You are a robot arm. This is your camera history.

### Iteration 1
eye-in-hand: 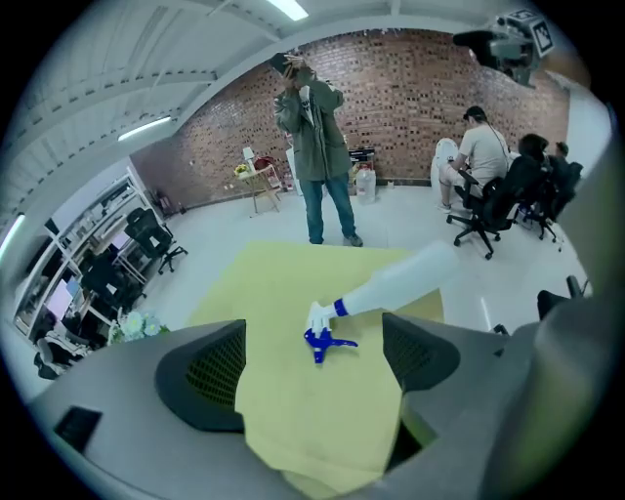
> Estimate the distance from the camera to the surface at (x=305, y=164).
34.7 in

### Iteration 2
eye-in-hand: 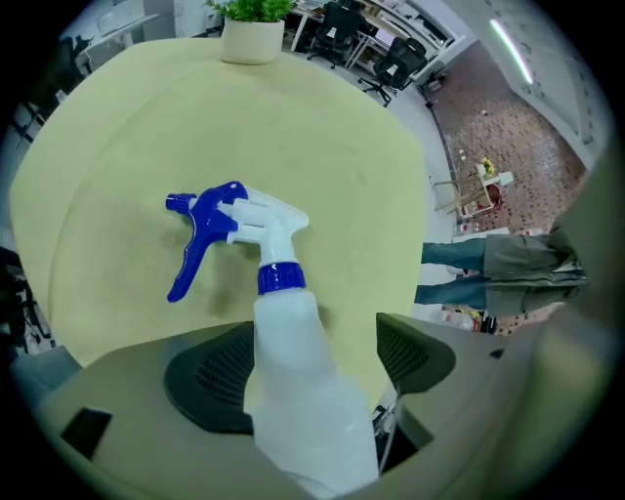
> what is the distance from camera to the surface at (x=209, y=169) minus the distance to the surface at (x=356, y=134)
-2.9 in
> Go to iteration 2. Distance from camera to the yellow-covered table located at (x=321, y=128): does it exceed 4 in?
yep
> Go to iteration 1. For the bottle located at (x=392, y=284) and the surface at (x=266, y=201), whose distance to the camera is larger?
the surface at (x=266, y=201)
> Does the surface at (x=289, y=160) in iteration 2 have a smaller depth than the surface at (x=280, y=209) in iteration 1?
yep
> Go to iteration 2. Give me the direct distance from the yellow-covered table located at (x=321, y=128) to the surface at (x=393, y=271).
7.8 in
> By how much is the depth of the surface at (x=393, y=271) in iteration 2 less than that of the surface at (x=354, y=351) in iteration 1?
1.7 in
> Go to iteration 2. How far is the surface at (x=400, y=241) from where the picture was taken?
7.1 in
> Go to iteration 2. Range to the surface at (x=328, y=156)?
5.8 in
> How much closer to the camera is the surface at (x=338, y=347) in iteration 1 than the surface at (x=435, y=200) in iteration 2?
55.9 in
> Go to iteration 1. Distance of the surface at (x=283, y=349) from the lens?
9.3 in
